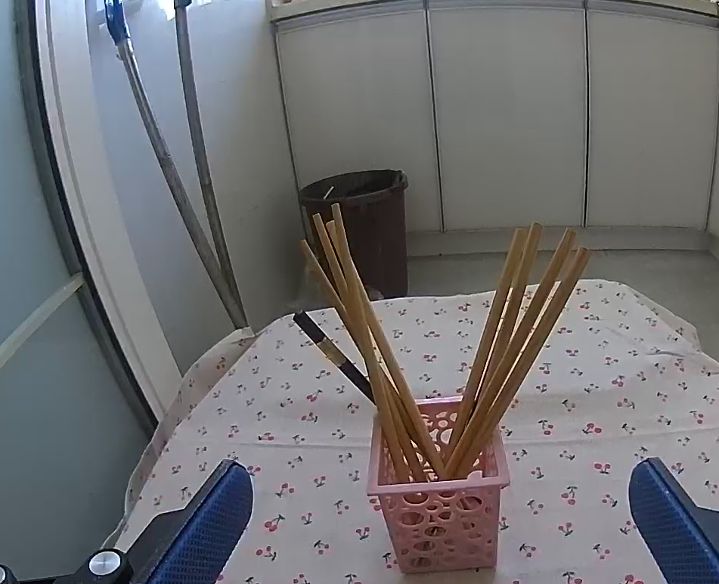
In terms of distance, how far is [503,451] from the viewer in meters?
0.24

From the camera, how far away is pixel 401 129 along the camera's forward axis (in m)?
1.17

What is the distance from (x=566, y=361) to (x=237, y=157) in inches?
31.32

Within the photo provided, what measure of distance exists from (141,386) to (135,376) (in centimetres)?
1.6

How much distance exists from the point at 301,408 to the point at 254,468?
0.282 ft

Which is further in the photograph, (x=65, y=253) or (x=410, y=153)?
(x=410, y=153)

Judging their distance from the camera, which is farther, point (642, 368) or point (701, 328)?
point (701, 328)

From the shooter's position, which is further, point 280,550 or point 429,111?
point 429,111

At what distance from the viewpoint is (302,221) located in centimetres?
130.0

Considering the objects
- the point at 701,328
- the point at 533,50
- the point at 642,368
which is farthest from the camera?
the point at 533,50

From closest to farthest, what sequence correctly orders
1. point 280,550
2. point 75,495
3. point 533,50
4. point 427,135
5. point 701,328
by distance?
point 280,550
point 75,495
point 701,328
point 533,50
point 427,135

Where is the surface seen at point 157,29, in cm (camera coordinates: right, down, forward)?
(-35.5, -43.8, 64.0)

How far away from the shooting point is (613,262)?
117.6 centimetres

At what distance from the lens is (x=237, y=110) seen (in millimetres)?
955

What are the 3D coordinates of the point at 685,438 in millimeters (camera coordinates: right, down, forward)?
(280, 124, 318)

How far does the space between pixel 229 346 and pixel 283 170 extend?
28.11 inches

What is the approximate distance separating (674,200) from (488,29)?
70.9 cm

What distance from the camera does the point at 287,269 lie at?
3.946 ft

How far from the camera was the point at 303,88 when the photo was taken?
3.823 feet

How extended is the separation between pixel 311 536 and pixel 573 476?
21.2 centimetres

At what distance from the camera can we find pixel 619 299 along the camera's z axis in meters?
0.52

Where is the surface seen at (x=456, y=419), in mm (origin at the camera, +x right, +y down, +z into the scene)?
(59, 79, 278)

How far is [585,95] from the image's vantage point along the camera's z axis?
1025 mm
